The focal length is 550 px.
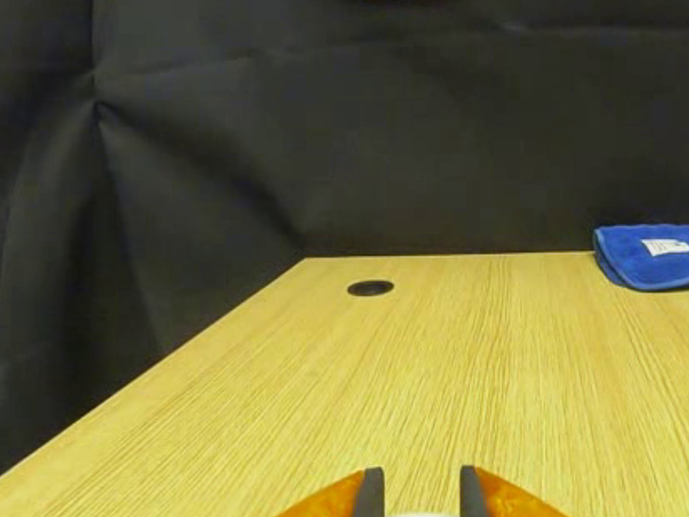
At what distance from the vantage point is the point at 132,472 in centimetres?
32.1

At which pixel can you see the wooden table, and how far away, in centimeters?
(514, 383), 41.2 centimeters

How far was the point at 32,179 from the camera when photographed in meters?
0.600

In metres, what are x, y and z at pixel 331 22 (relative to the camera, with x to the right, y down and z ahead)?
(-0.026, -0.365, 0.668)

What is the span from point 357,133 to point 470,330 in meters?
0.361

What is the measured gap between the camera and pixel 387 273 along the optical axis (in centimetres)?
73.6

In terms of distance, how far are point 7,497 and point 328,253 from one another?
0.607m

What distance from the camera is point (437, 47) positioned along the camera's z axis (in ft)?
2.121

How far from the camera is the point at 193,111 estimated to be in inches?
28.87

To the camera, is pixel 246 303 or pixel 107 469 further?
pixel 246 303

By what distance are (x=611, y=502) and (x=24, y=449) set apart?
2.155 feet

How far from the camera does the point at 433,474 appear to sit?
0.306 metres

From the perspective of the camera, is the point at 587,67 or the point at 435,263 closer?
the point at 587,67

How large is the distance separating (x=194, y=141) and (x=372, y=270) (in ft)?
1.107

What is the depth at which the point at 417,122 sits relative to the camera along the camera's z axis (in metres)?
0.697

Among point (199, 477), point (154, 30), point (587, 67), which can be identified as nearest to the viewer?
point (199, 477)

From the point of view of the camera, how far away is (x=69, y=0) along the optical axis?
0.602m

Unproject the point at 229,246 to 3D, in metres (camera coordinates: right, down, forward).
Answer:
(-0.177, -0.020, 0.808)
